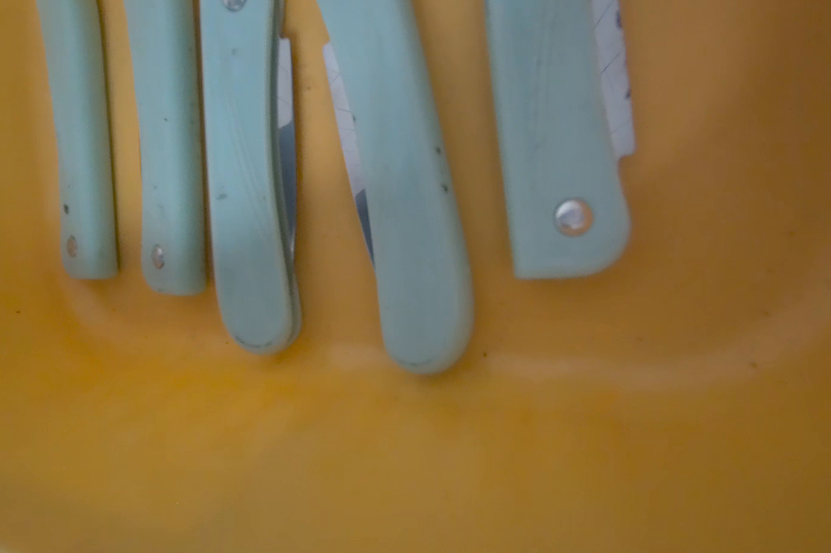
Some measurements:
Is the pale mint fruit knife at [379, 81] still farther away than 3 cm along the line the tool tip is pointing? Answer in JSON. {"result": true}
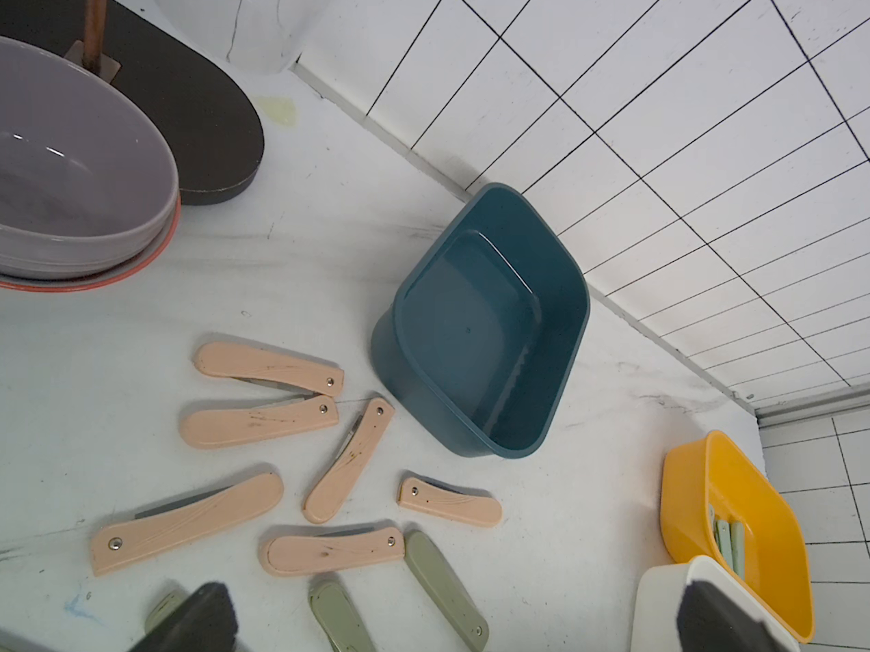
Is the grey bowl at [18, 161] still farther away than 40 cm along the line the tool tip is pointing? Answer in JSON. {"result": false}
